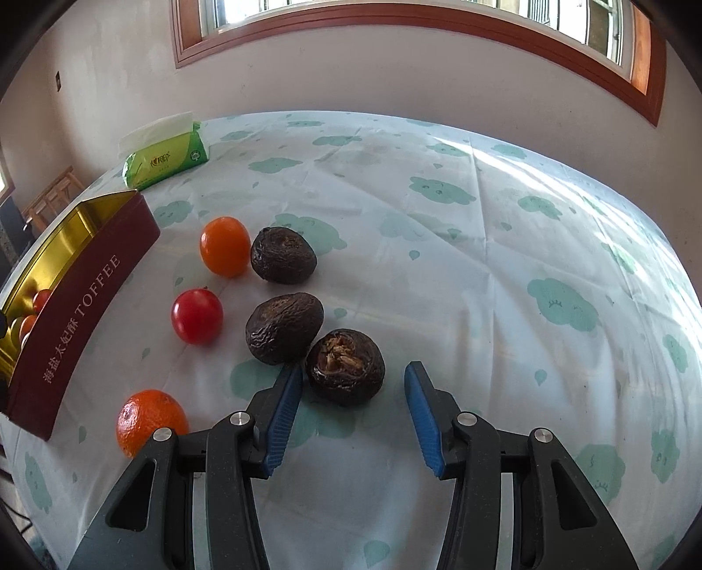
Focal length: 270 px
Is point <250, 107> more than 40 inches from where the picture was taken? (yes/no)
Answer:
No.
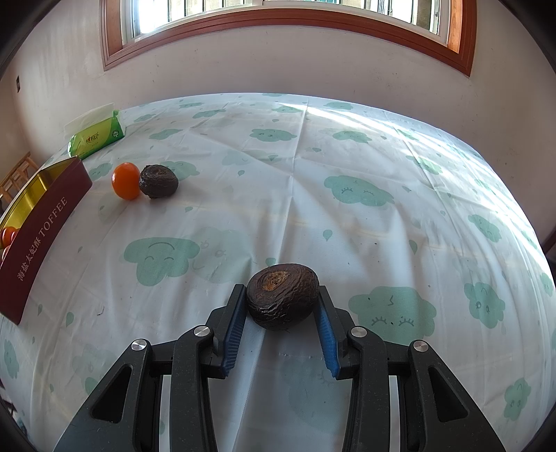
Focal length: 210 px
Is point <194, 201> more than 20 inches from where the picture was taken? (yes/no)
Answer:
No.
